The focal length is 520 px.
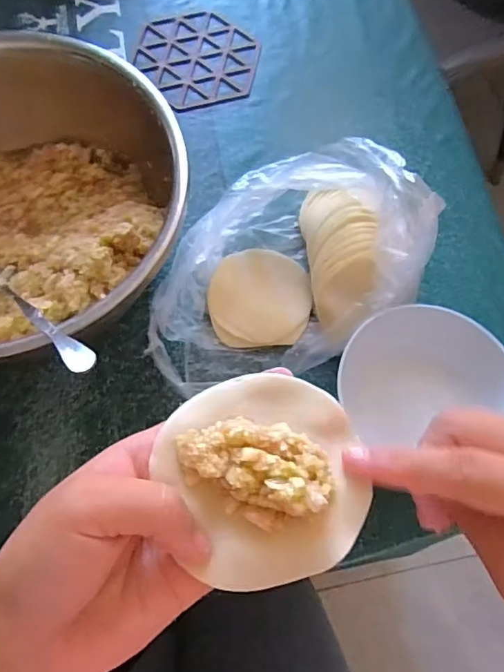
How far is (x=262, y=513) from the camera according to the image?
19.5cm

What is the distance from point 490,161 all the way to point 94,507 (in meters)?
1.397

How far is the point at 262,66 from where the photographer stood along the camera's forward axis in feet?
1.756

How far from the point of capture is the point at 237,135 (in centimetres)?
49.4

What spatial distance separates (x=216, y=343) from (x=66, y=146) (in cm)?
21.9

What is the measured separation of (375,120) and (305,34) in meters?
0.140

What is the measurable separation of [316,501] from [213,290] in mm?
256

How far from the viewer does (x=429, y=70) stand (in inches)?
21.66

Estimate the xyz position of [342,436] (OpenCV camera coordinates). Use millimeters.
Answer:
(36, 40, 206)

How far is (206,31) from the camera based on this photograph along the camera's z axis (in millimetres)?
543

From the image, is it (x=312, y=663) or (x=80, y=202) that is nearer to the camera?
(x=80, y=202)

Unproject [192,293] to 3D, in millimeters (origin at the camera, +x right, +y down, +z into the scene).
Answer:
(-46, -33, 397)

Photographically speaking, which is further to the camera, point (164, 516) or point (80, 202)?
point (80, 202)

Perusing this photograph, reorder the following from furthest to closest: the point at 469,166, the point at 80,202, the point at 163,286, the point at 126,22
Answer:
the point at 126,22
the point at 469,166
the point at 80,202
the point at 163,286

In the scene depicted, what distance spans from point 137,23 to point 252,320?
363 millimetres

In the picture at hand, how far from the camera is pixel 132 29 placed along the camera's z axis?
1.764 feet

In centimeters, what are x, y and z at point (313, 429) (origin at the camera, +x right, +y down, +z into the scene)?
(2.5, 3.7, 20.8)

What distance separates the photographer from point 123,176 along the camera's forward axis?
1.438 ft

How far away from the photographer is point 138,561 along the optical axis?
0.200 metres

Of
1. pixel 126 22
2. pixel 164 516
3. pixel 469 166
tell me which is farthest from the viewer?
pixel 126 22

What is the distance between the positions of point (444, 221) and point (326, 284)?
0.146m

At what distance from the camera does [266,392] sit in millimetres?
216

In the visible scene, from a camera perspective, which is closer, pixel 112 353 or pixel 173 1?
pixel 112 353
